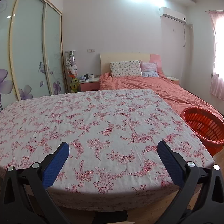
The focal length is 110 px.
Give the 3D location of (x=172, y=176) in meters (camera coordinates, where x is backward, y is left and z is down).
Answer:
(-0.070, -0.053, 0.057)

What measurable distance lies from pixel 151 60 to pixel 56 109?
2.502 metres

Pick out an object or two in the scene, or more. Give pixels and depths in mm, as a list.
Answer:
- pale headboard (124, 56): 2182 mm

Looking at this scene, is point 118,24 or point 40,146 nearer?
point 40,146

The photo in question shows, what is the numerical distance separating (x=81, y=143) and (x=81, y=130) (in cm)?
6.0

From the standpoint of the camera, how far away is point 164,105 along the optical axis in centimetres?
45.9

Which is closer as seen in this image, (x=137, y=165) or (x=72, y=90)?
(x=137, y=165)

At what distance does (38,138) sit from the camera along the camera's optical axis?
0.952 ft

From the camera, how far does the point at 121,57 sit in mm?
2180

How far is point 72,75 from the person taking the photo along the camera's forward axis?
216.8cm

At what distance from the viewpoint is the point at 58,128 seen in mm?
340

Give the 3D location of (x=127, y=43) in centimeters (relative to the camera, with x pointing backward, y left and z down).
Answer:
(-210.8, -36.0, -160.9)

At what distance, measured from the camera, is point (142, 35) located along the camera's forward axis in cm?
202.4

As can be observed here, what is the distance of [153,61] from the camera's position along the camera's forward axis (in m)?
2.257

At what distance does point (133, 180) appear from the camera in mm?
184

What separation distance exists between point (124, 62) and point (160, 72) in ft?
3.106

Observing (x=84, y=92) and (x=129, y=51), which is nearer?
(x=84, y=92)

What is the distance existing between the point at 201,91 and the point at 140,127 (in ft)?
9.932
